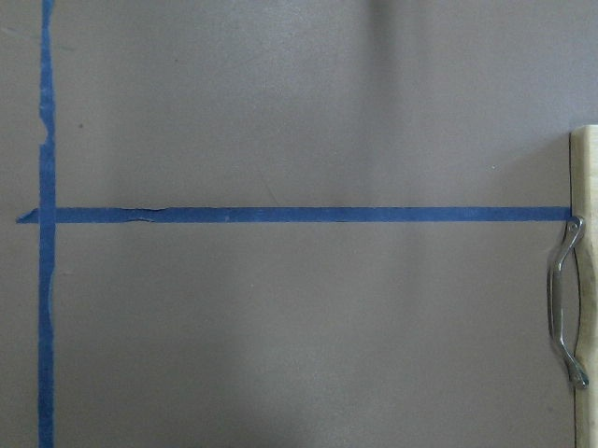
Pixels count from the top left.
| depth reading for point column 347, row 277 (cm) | 29.3 |
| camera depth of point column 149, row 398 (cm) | 28.1 |
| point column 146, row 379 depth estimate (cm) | 28.1 |
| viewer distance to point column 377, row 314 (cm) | 29.5 |
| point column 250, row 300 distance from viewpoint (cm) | 28.8 |
